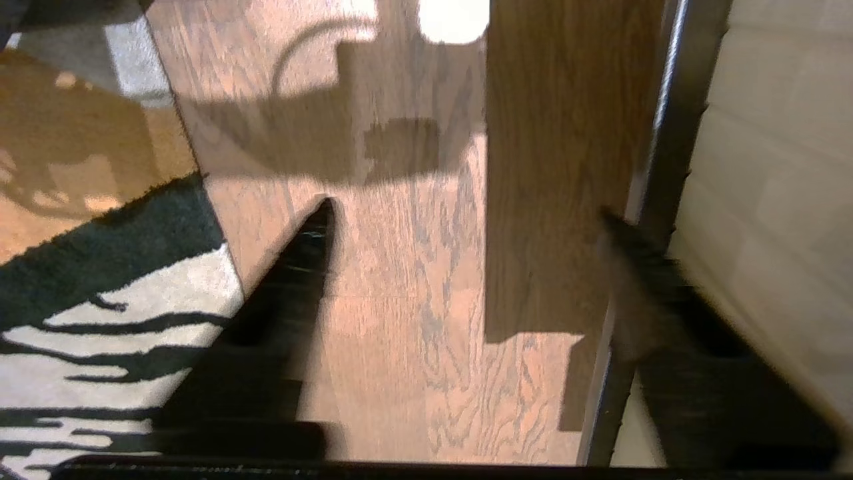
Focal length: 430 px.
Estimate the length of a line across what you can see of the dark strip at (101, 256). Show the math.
True span ≈ 8.9 cm
Opposite edges: (88, 223), (115, 288)
Span in the image = √((115 − 88)² + (288 − 223)²) = 70 px
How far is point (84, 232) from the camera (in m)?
0.497
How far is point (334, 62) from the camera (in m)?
0.387
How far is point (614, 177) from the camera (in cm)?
42.0
